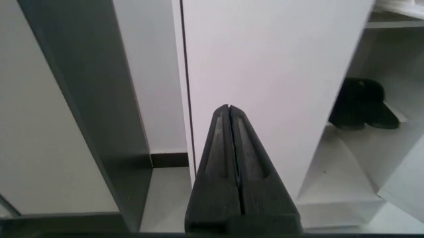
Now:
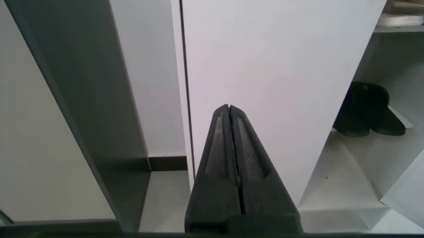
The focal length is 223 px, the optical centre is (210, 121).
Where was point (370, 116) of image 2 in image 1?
[365, 111]
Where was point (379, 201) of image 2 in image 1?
[376, 194]
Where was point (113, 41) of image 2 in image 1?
[116, 40]
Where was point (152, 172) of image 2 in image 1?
[153, 169]
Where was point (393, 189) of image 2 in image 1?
[389, 182]
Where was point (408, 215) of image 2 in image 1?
[403, 206]
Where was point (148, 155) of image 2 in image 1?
[150, 151]
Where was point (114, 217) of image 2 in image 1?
[117, 210]
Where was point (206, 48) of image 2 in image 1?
[206, 46]
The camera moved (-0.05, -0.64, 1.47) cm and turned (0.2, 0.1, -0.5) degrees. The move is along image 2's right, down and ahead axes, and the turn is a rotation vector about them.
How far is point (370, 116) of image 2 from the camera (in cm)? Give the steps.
In image 1: (365, 111)
Lens distortion: small
Corrected for the turn = (365, 111) rotated by (-0.2, -0.1, 0.5) degrees = (364, 113)
Disparity in x = 364 − 370 = -6 px, too small to triangulate
Depth by eye ≈ 44.9 cm
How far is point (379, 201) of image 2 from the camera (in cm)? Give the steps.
In image 1: (376, 194)
Lens distortion: small
Corrected for the turn = (376, 194) rotated by (-0.2, -0.1, 0.5) degrees = (375, 196)
Disparity in y = 196 − 201 = -5 px, too small to triangulate
Depth by eye ≈ 52.8 cm
